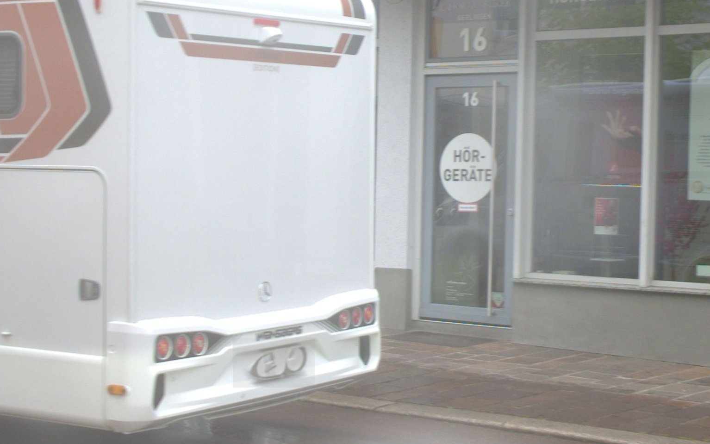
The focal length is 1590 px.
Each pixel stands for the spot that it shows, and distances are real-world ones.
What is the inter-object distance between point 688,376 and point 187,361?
18.4 feet

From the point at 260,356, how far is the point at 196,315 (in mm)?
500

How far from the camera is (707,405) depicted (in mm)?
10698

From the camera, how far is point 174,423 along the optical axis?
7325 mm

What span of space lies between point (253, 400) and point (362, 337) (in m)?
0.97

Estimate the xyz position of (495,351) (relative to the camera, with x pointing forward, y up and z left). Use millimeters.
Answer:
(13048, -1055, -1159)

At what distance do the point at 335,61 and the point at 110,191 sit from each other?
4.95 feet

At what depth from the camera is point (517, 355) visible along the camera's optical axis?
12.7 metres

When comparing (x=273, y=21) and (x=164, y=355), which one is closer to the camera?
(x=164, y=355)

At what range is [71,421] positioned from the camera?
773cm

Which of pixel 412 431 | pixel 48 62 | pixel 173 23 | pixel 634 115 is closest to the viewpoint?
pixel 173 23

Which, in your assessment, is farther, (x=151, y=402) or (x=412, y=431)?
(x=412, y=431)

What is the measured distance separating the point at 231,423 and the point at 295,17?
2038 millimetres

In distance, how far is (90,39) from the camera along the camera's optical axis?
7.56 m

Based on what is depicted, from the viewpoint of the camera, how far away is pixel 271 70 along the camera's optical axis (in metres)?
7.86

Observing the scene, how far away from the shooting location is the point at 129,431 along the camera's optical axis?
7557mm

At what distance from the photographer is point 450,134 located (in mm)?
13924

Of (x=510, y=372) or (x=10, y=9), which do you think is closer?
(x=10, y=9)

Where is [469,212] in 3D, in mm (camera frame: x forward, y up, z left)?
(14629, 83, -1054)

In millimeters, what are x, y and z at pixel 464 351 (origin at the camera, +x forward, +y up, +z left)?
(13013, -1051, -896)

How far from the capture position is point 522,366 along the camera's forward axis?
40.2 feet

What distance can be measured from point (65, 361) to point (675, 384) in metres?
5.30

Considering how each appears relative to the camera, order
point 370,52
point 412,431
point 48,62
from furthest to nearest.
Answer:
point 412,431
point 370,52
point 48,62
